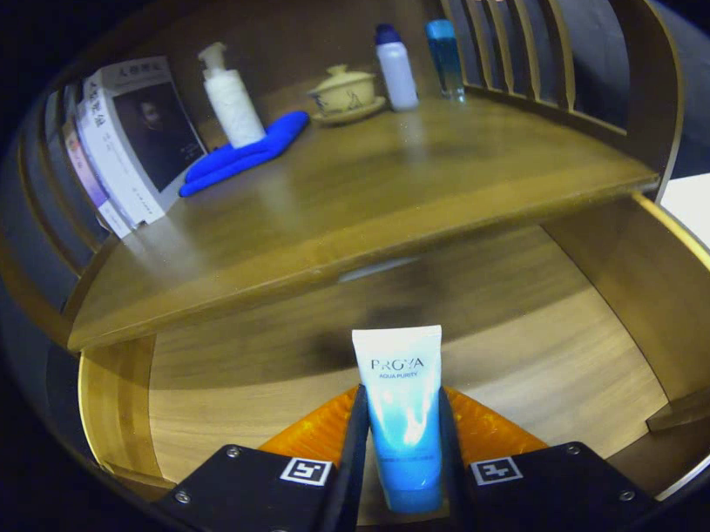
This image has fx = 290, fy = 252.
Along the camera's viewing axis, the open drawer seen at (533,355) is 0.16 m out.
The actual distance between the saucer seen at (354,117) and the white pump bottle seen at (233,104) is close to 0.15 m.
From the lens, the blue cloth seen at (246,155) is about 0.26 m away.
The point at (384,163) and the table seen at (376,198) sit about 0.05 m from each other.
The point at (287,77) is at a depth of 0.31 m.
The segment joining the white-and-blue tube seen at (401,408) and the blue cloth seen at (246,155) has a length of 0.28 m.
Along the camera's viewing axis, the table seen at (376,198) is 0.14 m out.
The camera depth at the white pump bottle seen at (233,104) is 0.26 m.
